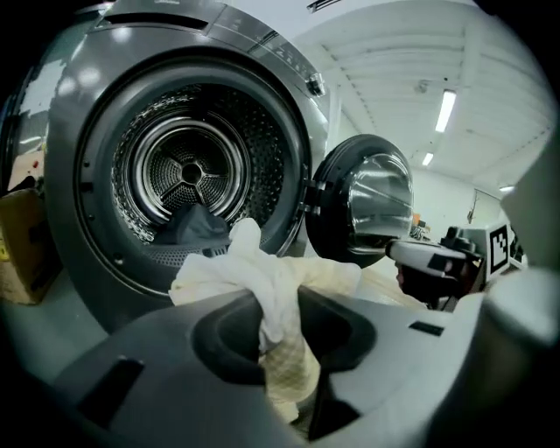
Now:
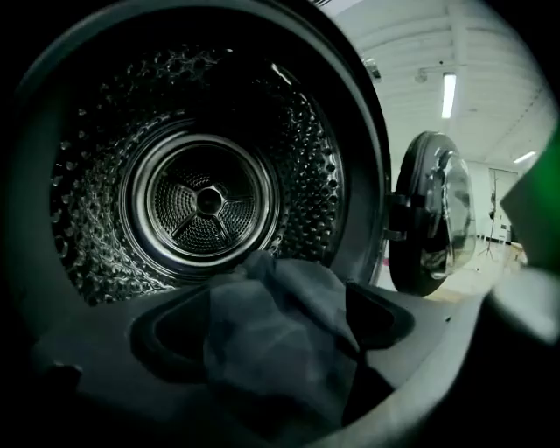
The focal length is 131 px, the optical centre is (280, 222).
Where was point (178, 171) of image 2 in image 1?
[170, 148]
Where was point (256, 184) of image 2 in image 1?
[232, 164]
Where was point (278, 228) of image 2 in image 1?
[246, 201]
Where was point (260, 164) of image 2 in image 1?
[236, 148]
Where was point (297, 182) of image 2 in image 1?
[263, 166]
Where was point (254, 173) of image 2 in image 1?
[230, 155]
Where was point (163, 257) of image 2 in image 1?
[152, 214]
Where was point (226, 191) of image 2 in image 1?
[206, 167]
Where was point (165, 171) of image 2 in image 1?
[160, 146]
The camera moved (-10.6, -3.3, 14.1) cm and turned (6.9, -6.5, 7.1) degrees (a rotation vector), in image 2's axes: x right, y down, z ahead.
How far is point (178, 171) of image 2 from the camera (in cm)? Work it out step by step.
Same point in image 1: (170, 148)
Lens distortion: too large to triangulate
Depth by eye ~ 36.1 cm
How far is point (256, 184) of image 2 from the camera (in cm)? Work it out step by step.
Same point in image 1: (232, 164)
Lens distortion: too large to triangulate
Depth by eye ~ 53.5 cm
